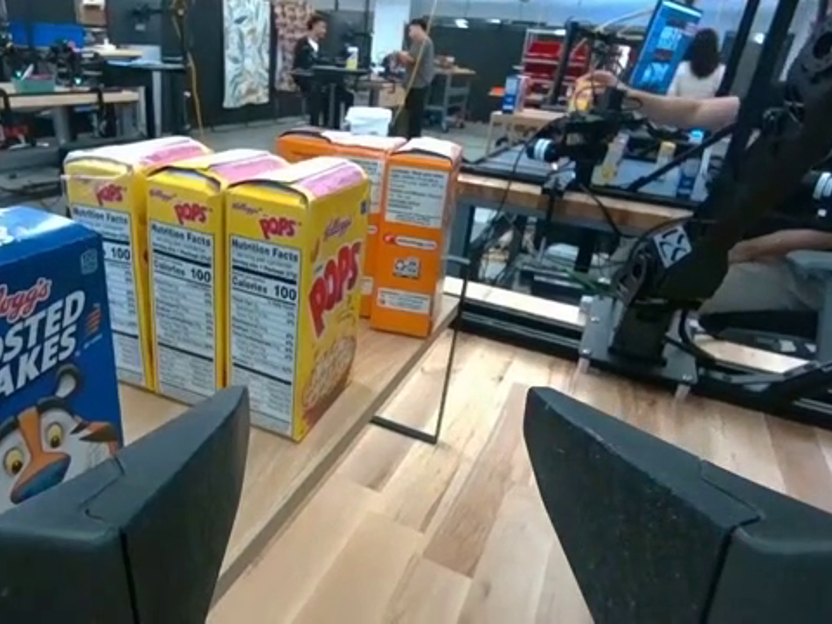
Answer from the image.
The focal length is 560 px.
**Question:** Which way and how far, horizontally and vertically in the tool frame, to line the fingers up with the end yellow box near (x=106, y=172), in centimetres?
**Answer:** 12.2 to the left; 2.9 up

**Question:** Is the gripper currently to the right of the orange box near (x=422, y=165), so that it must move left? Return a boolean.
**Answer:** false

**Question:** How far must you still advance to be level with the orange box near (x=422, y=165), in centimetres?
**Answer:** 26.2

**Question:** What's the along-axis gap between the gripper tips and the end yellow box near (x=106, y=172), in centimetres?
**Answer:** 17.4

